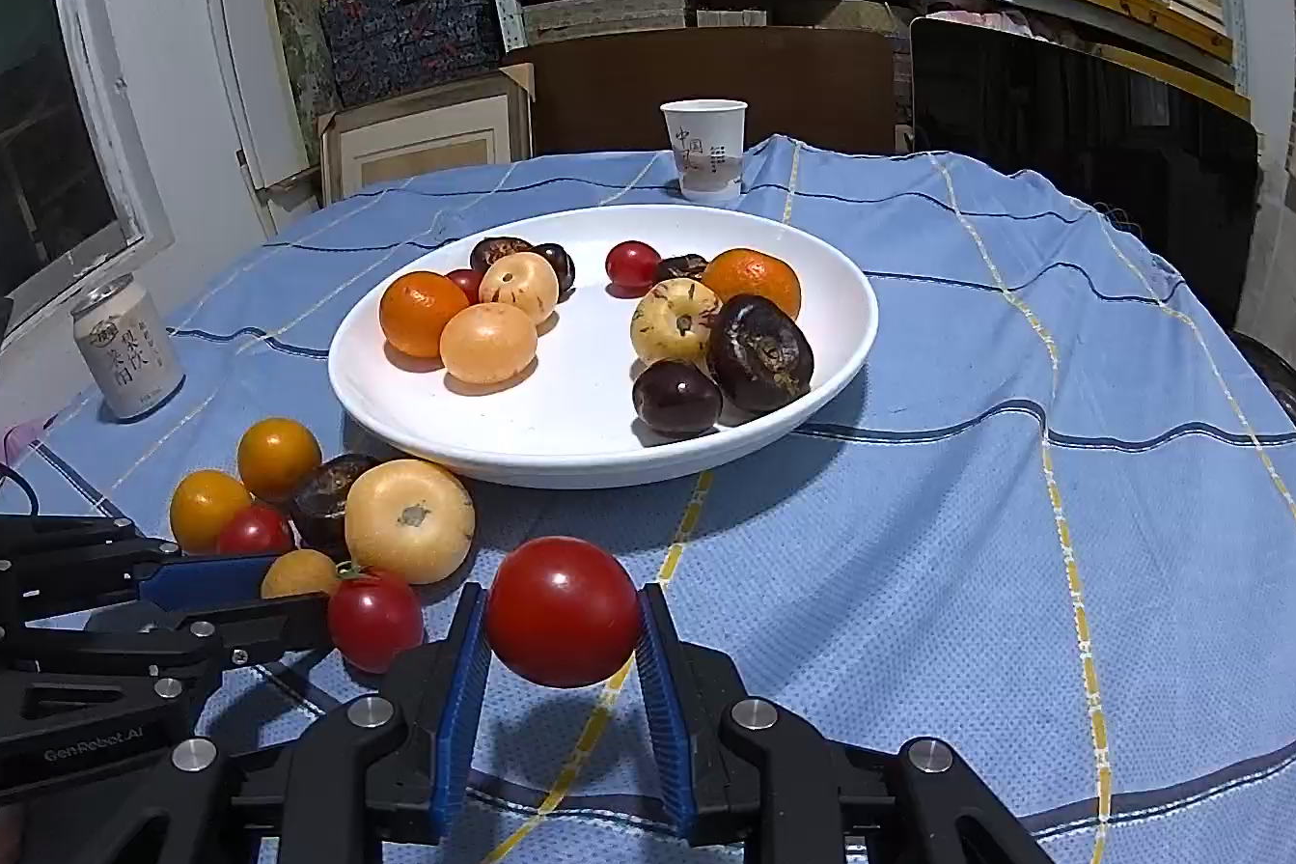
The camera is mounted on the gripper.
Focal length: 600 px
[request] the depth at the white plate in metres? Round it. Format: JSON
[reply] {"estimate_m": 0.23}
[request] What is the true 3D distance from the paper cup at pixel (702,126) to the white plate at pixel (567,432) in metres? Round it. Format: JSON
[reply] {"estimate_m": 0.33}
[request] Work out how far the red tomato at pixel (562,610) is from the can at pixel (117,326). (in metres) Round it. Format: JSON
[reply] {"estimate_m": 0.37}
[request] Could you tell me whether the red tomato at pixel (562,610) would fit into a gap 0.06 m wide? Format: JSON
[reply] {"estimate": true}
